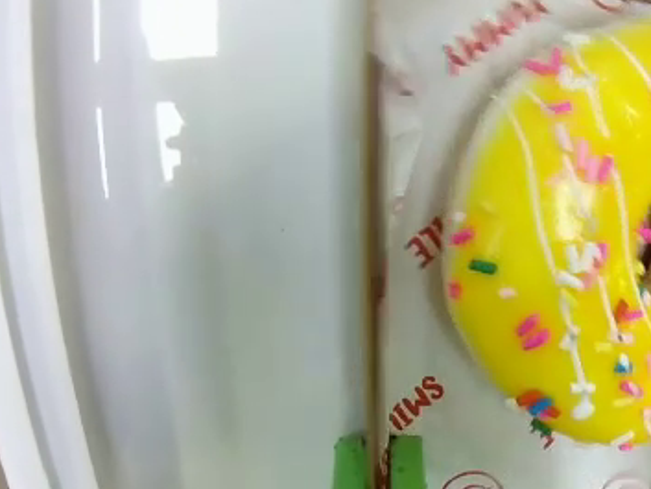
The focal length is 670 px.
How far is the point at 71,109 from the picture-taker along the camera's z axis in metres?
0.134

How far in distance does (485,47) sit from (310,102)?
0.037 meters

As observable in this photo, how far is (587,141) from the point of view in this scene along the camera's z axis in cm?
11.3

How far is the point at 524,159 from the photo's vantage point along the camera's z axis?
11.5 centimetres

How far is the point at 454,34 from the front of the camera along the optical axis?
127mm

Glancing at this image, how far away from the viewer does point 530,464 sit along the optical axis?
0.153 metres

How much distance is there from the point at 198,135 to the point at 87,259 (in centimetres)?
3.6

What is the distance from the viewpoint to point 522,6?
4.94 inches

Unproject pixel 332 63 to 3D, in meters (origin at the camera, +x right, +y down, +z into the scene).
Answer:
(0.001, -0.037, 0.136)

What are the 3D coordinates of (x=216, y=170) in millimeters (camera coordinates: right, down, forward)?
(-23, -16, 141)

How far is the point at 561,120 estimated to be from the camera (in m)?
0.114

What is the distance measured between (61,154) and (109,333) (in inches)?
1.63

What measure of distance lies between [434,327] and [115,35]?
94 mm

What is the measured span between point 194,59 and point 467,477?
114mm

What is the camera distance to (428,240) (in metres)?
0.141

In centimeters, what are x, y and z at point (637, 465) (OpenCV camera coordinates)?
(8.1, 5.8, 15.6)

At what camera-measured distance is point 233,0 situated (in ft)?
0.433
